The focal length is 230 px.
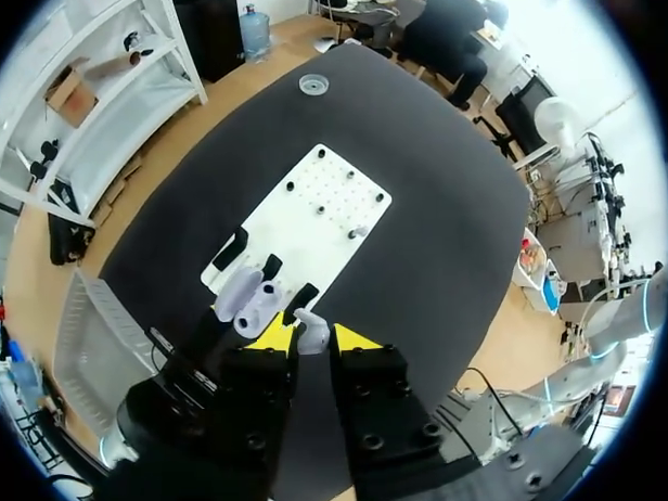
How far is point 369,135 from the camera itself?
0.39m

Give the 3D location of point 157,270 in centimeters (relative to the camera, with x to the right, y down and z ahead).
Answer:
(-28.9, 3.5, 29.6)

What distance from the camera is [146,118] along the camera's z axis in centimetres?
87.7

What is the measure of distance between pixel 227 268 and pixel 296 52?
6.081 ft

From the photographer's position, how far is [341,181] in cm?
36.0

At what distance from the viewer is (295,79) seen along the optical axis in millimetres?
389

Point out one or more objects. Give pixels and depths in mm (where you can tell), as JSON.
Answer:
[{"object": "case", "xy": [249, 302], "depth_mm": 162}, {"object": "small white earbud", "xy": [310, 328]}]

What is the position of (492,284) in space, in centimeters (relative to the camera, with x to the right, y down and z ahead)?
(33.5, 7.3, 39.5)

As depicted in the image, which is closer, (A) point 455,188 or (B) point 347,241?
(B) point 347,241

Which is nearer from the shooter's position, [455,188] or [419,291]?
[419,291]

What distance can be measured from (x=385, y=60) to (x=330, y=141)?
1.176 feet

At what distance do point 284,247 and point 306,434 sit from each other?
1.050 feet

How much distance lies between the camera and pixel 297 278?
32.7 centimetres

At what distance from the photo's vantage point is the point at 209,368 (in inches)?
11.39

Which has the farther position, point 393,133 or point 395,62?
point 395,62

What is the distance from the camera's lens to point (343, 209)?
35.4cm

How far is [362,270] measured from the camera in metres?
0.35

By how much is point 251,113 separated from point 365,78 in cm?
27.8
